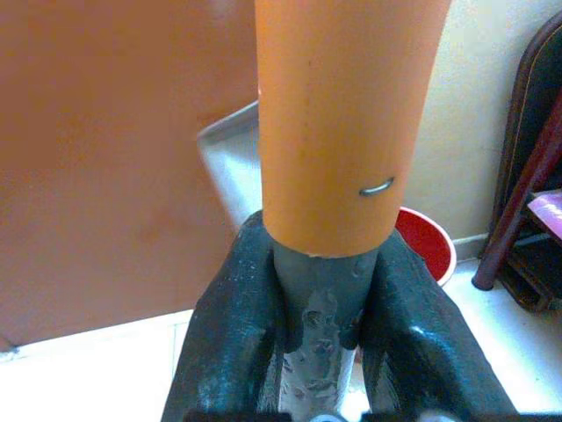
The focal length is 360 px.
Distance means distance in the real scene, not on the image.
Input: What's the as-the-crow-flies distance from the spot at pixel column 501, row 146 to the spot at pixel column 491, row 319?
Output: about 42.1 centimeters
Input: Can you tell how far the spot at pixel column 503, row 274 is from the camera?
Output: about 93.5 centimeters
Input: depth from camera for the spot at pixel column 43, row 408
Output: about 82.0 centimeters
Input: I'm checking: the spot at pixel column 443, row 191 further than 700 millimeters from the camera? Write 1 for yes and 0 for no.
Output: 1
